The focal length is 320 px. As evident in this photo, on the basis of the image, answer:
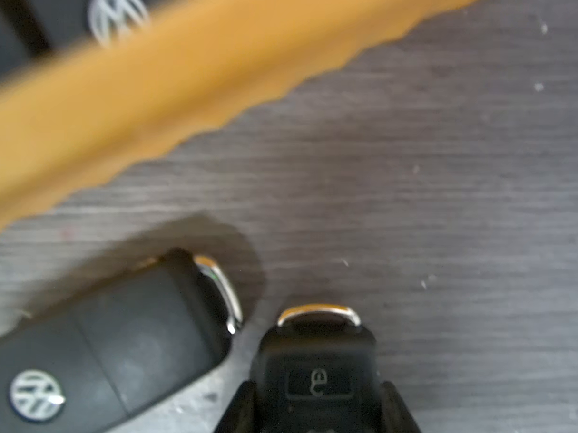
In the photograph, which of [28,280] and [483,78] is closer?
[483,78]

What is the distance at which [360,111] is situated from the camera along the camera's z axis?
0.084m

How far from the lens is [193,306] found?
0.081 metres

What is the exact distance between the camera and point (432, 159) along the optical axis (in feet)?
0.274

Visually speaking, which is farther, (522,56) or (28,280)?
(28,280)

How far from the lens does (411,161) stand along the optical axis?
0.084 m

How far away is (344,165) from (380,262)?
2.8 cm

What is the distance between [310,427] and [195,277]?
4.4cm

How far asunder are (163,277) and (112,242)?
0.081 ft

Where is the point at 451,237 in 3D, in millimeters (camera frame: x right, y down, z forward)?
(46, 6, 86)

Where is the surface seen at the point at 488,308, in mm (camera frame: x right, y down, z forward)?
(59, 25, 87)

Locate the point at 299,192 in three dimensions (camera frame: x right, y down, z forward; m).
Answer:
(0.003, -0.006, 0.089)

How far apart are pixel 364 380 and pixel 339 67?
0.075 m

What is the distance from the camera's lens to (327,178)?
0.087m

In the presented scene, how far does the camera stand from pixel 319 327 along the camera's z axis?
87 millimetres

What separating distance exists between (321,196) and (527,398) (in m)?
0.086

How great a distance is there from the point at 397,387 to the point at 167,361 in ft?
0.212

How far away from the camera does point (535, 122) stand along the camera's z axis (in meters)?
0.079

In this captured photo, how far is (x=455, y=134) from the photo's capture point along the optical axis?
0.082m

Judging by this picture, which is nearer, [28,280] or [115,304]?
[115,304]

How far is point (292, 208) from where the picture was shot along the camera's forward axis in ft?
0.294
